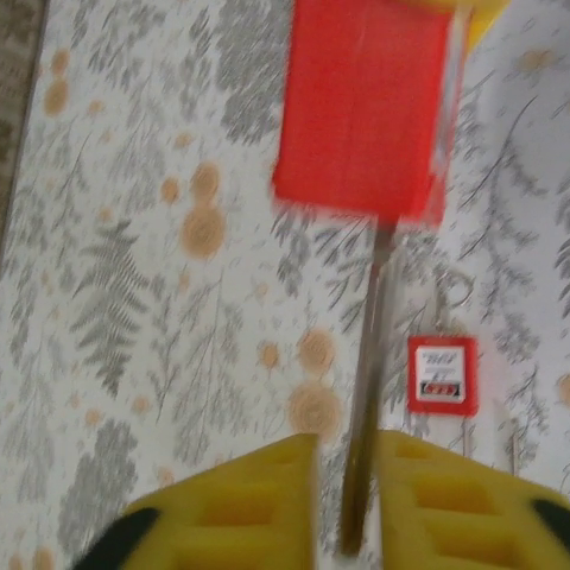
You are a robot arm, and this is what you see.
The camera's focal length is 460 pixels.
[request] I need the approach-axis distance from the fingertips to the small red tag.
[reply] 14.7 centimeters.
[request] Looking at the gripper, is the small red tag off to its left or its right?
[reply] Right.
